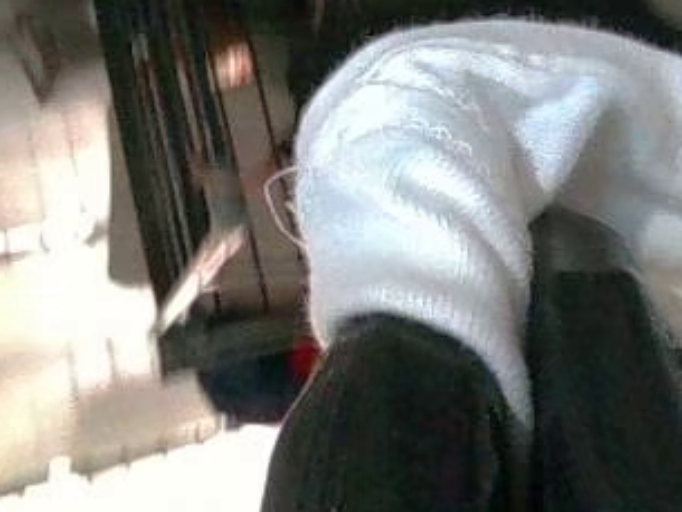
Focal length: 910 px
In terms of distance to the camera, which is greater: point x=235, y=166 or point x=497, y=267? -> point x=235, y=166
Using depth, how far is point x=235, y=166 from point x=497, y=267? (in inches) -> 27.1
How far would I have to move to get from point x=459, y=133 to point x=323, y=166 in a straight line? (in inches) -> 0.5
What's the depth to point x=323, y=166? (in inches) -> 3.3
